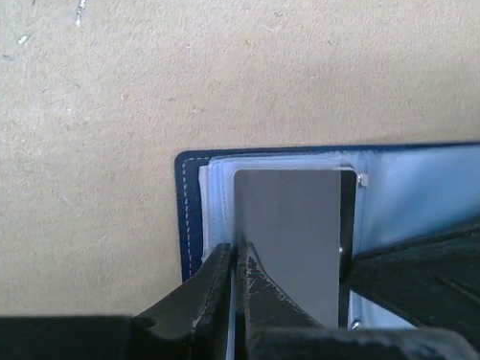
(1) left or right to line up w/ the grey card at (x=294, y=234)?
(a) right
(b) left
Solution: a
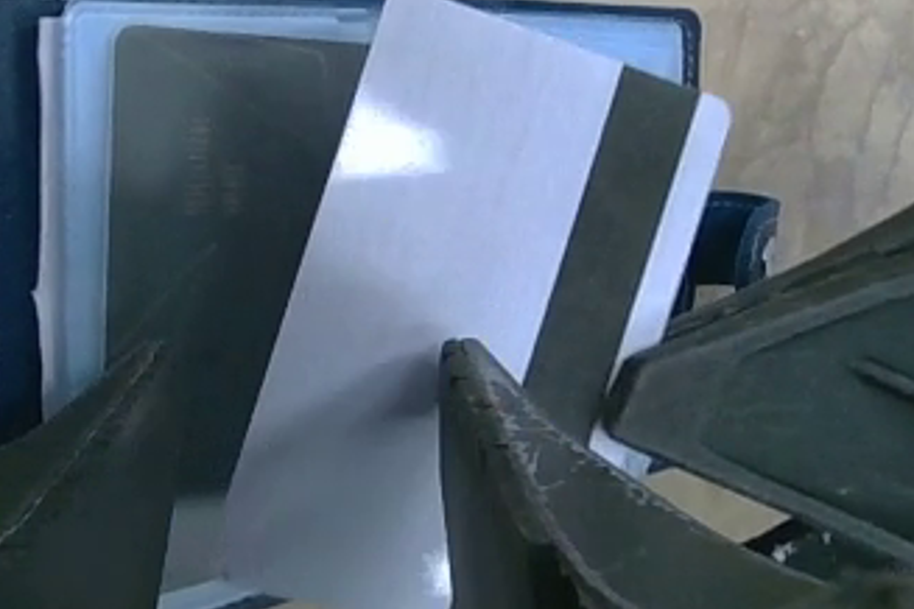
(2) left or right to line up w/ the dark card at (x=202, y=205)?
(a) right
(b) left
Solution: b
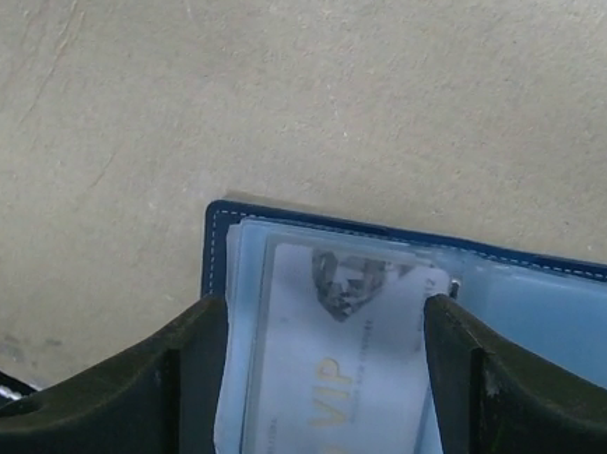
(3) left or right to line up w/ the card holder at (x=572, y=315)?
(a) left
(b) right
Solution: b
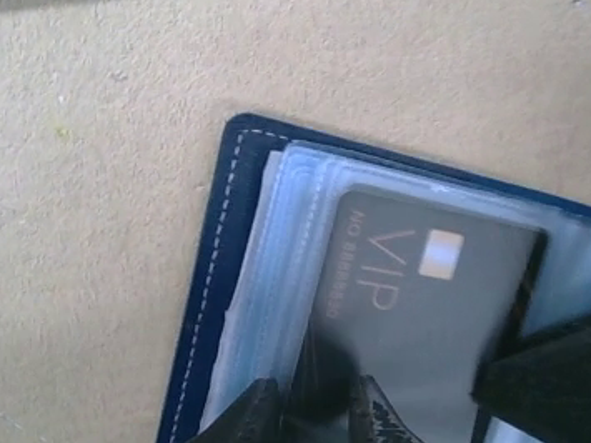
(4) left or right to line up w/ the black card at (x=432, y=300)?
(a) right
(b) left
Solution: a
